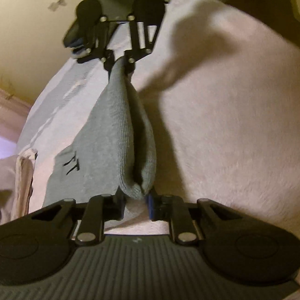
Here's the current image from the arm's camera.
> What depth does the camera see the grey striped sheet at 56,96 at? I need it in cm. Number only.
75.6
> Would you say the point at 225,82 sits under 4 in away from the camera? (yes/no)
No.
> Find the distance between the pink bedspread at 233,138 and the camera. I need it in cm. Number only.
16.4
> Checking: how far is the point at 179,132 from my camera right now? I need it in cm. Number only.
21.1
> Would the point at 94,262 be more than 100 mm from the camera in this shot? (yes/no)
No.
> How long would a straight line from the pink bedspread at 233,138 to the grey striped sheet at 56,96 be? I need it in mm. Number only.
854
